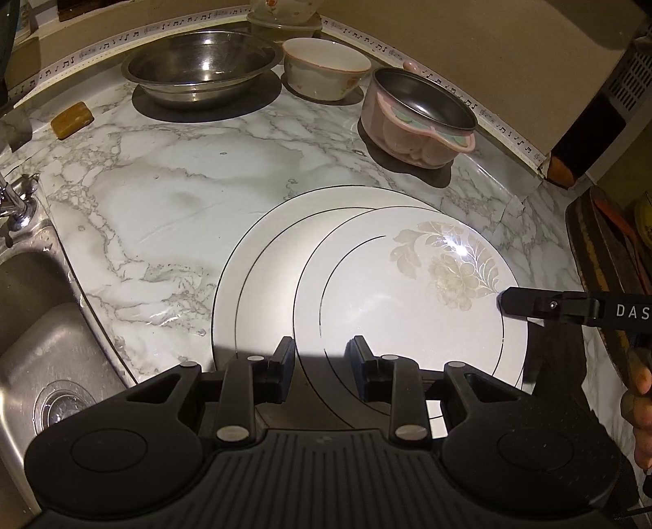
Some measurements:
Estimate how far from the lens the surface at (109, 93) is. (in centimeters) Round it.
About 27 centimeters.
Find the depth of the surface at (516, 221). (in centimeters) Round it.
Its depth is about 32 centimeters.
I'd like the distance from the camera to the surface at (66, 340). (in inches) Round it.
11 inches, roughly.
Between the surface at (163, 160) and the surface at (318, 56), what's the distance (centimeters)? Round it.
About 25 centimeters apart.
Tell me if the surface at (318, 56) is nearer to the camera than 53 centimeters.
yes
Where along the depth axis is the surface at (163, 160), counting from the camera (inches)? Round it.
The camera is 9 inches from the surface at (163, 160).
